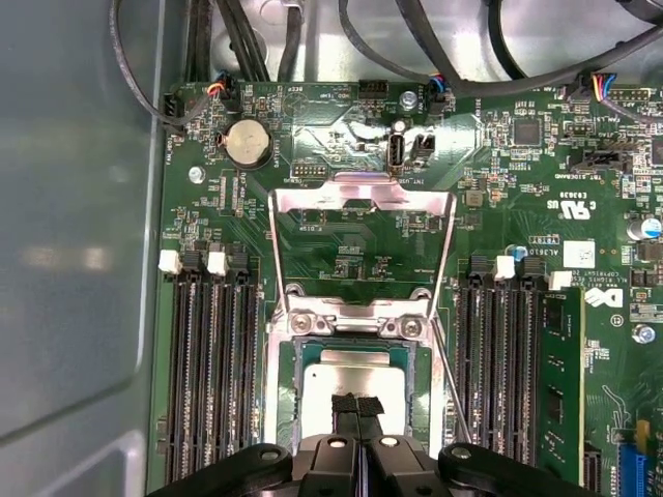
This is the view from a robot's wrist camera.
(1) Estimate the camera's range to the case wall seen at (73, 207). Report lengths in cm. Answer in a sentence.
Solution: Looking through the camera, the case wall seen at (73, 207) is about 13.3cm away.
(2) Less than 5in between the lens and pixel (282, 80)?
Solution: No
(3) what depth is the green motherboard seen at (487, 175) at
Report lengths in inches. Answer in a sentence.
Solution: The green motherboard seen at (487, 175) sits 7.0in from the camera.
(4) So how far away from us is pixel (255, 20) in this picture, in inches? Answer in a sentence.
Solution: From where the picture was taken, pixel (255, 20) is about 8.2in away.
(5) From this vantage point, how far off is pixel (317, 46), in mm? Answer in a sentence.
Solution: The z-distance from the camera to pixel (317, 46) is 202mm.
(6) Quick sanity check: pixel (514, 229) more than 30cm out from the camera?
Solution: No
